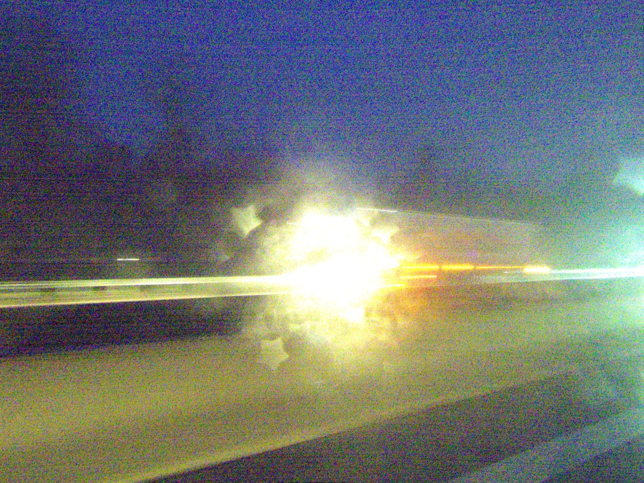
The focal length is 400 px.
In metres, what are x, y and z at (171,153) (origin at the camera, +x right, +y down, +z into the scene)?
(-11.83, -6.60, 31.12)

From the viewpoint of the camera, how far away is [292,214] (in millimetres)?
29214

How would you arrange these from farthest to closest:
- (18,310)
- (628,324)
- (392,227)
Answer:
(392,227), (628,324), (18,310)

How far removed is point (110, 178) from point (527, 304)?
39.9 meters

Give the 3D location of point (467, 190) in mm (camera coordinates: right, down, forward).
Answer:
(20512, -6903, 56275)

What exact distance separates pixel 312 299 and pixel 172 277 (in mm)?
17031

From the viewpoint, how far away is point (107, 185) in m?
37.2

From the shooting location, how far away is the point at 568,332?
5.40 metres

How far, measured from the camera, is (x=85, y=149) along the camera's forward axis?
2185 cm

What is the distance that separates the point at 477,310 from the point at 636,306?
3.90 m

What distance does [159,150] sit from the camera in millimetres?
29850

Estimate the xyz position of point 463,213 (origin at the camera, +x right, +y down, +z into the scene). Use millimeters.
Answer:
(8301, -1598, 23378)

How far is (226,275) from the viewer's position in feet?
71.0

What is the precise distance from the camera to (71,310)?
3.68m

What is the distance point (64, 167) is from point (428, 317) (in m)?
23.2

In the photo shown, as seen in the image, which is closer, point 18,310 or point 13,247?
point 18,310

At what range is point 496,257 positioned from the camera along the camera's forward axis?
24.8 metres

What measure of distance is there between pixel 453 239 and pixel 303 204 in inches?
445

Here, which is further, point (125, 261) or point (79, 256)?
point (79, 256)

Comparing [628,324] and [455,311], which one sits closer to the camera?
[455,311]

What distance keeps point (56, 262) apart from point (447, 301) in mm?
37752

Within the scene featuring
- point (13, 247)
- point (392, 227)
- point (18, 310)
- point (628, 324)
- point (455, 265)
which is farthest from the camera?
point (13, 247)

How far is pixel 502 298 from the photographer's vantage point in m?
5.83
